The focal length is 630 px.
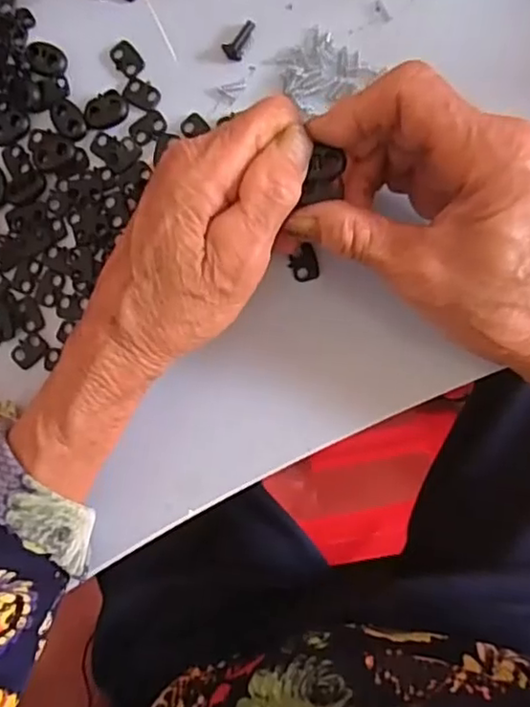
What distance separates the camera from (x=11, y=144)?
319mm

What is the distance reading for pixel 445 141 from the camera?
0.218 m

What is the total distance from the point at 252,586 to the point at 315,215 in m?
0.281

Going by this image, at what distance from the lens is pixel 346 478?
1084 millimetres

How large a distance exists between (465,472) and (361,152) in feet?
1.044

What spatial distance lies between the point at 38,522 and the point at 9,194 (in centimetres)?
16.5

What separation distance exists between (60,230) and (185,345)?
11.6cm

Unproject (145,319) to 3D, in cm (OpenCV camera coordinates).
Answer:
(-4.5, -1.3, 23.6)

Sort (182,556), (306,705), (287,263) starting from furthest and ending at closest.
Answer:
1. (182,556)
2. (306,705)
3. (287,263)

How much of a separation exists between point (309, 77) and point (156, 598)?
13.14 inches

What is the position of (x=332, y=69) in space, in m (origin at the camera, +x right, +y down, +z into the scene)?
(0.032, -0.133, 0.301)

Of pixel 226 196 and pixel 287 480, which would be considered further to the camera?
pixel 287 480

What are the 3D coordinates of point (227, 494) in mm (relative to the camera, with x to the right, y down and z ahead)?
(-19, 70, 307)

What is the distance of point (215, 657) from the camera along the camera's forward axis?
401 millimetres

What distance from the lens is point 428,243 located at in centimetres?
23.5

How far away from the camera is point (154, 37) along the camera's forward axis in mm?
315

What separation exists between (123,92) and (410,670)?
1.092 ft

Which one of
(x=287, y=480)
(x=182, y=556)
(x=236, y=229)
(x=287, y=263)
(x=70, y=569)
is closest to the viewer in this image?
(x=236, y=229)

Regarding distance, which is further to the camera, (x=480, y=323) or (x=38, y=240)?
(x=38, y=240)

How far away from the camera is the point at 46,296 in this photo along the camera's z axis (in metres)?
0.313

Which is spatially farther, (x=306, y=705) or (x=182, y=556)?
(x=182, y=556)

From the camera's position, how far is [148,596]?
0.420m

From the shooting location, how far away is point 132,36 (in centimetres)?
31.6
